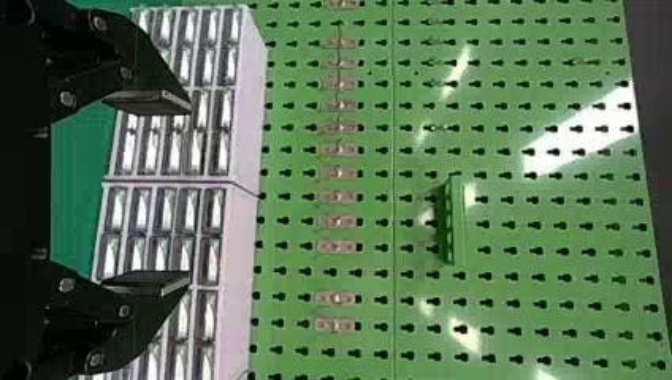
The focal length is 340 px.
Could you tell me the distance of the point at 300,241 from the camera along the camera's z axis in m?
0.69

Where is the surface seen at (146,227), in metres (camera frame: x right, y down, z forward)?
(-0.307, 0.055, 0.548)

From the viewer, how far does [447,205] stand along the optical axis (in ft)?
2.12

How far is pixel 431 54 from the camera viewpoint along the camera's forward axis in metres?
0.74

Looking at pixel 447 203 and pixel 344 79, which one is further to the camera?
pixel 344 79

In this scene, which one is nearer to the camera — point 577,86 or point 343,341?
point 343,341

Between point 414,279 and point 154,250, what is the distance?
46.3cm

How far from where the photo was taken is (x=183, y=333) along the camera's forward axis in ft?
1.71

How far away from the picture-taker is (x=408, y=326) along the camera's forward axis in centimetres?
67.1

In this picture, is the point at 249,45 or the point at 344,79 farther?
the point at 344,79

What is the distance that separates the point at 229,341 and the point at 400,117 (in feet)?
1.75

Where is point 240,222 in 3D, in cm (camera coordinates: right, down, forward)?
(-17.1, 5.2, 60.3)

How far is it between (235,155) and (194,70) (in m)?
0.17

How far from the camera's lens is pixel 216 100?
59.0 centimetres

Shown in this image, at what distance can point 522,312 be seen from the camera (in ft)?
2.10

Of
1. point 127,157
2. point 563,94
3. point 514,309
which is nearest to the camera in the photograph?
point 127,157

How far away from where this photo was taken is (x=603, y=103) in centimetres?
70.3

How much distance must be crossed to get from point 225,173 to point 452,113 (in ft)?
1.55

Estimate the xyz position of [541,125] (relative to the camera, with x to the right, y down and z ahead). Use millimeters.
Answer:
(420, -139, 701)

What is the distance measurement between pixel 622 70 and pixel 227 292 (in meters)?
0.90

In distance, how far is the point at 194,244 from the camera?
53.6cm

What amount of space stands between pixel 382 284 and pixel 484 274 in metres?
0.20

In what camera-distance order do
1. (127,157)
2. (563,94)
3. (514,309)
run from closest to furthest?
(127,157) → (514,309) → (563,94)
